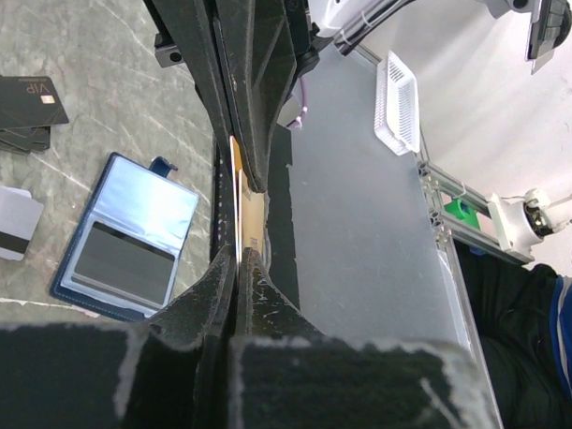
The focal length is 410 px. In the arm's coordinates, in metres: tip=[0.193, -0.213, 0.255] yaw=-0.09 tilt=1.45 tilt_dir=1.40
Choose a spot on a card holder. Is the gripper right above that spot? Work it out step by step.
Card holder: at (121, 259)
Where the gripper would land: (72, 359)
Gap right in the image: about 0.020 m
Gap up in the image: about 0.088 m
Image right, in the arm's axes = (cos(yaw), sin(yaw)) = (cos(-0.09), sin(-0.09)) = (0.996, -0.090)
Image up, in the arm's axes = (-sin(yaw), cos(yaw)) = (0.090, 0.996)
Move = gap right * image right + gap up * image up = 0.020 * (0.996, -0.090) + 0.088 * (0.090, 0.996) = (0.028, 0.086) m
Goal = tip + move = (0.193, -0.213) + (0.028, 0.086) = (0.221, -0.127) m
Distance to move = sqrt(0.028^2 + 0.086^2) = 0.090 m
Lined up (within 0.02 m)? 0.090 >= 0.02, so no
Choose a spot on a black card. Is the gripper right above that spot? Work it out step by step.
Black card: at (7, 101)
Where the gripper would land: (72, 359)
Gap right in the image: about -0.110 m
Gap up in the image: about 0.206 m
Image right, in the arm's axes = (cos(yaw), sin(yaw)) = (cos(-0.09), sin(-0.09)) = (0.996, -0.090)
Image up, in the arm's axes = (-sin(yaw), cos(yaw)) = (0.090, 0.996)
Move = gap right * image right + gap up * image up = -0.110 * (0.996, -0.090) + 0.206 * (0.090, 0.996) = (-0.091, 0.215) m
Goal = tip + move = (0.193, -0.213) + (-0.091, 0.215) = (0.102, 0.002) m
Distance to move = sqrt((-0.091)^2 + 0.215^2) = 0.233 m
Lined up (within 0.02 m)? 0.233 >= 0.02, so no
